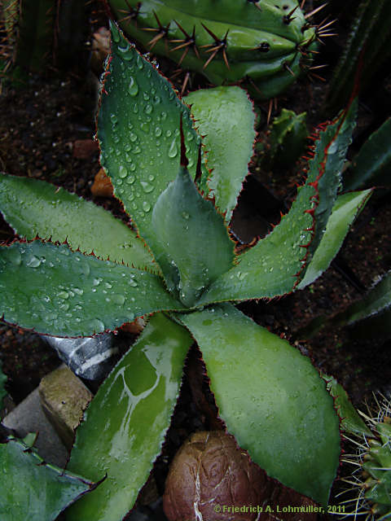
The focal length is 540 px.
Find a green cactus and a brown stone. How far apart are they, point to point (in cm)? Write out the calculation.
Green cactus: pixel (284, 140), depth: about 42.7 cm
Brown stone: pixel (63, 401), depth: about 40.2 cm
Offset across the image: about 26.1 cm
Depth offset = 42.7 - 40.2 = 2.5 cm
Straight-line distance = sqrt(offset across the image^2 + depth offset^2) = sqrt(26.1^2 + 2.5^2) = 26.2 cm
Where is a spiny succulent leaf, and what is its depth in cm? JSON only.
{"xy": [140, 131], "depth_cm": 34.1}
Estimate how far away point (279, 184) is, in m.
0.47
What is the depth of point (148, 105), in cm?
33.5
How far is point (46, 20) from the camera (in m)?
0.44
